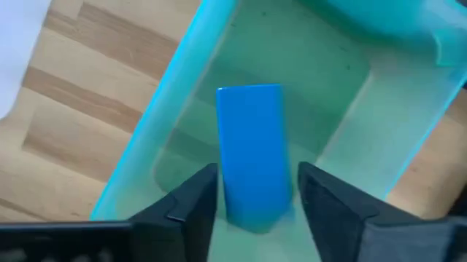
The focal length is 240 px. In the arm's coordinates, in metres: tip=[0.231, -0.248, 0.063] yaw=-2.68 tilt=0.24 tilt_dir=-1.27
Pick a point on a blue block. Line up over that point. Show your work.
Blue block: at (251, 138)
Where the gripper would land: (260, 172)
Gap right in the picture ≈ -0.005 m
Gap up in the picture ≈ 0.017 m
Picture right, in the arm's axes = (cos(yaw), sin(yaw)) = (cos(-2.68), sin(-2.68)) = (-0.895, -0.445)
Picture up, in the arm's axes = (-sin(yaw), cos(yaw)) = (0.445, -0.895)
Move = gap right * picture right + gap up * picture up = -0.005 * (-0.895, -0.445) + 0.017 * (0.445, -0.895) = (0.012, -0.013) m
Target = tip + move = (0.231, -0.248) + (0.012, -0.013) = (0.243, -0.261) m
Length of the move = sqrt(0.012^2 + (-0.013)^2) = 0.018 m
Lined up before the move (within 0.02 m)? 0.018 < 0.02, so yes
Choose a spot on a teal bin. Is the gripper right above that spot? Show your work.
Teal bin: at (182, 94)
Where the gripper would land: (260, 172)
Gap right in the picture ≈ -0.047 m
Gap up in the picture ≈ 0.037 m
Picture right, in the arm's axes = (cos(yaw), sin(yaw)) = (cos(-2.68), sin(-2.68)) = (-0.895, -0.445)
Picture up, in the arm's axes = (-sin(yaw), cos(yaw)) = (0.445, -0.895)
Move = gap right * picture right + gap up * picture up = -0.047 * (-0.895, -0.445) + 0.037 * (0.445, -0.895) = (0.059, -0.012) m
Target = tip + move = (0.231, -0.248) + (0.059, -0.012) = (0.290, -0.260) m
Length of the move = sqrt(0.059^2 + (-0.012)^2) = 0.060 m
Lined up (within 0.02 m)? 0.060 >= 0.02, so no
